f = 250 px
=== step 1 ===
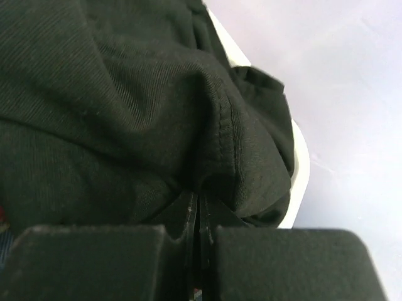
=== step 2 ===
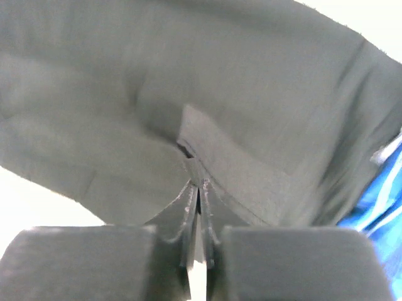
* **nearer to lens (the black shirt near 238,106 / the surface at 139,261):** surface at 139,261
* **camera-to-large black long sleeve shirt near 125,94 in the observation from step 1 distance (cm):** 8.7
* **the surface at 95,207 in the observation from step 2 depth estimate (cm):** 30.4
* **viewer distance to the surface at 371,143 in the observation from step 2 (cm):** 31.0
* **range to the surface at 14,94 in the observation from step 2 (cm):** 26.8
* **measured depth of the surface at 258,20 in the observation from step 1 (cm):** 22.3
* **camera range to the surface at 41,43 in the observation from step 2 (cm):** 25.7
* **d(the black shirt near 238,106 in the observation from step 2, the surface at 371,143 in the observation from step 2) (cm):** 17.9
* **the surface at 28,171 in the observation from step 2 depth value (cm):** 28.8
